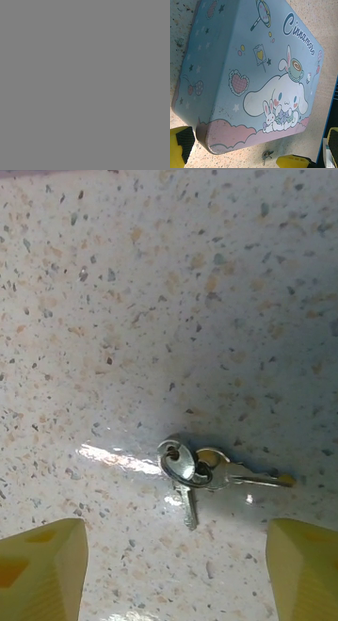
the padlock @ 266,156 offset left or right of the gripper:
right by 1.5 cm
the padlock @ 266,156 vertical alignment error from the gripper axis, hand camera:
down by 18.7 cm
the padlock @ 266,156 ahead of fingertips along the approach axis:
11.4 cm
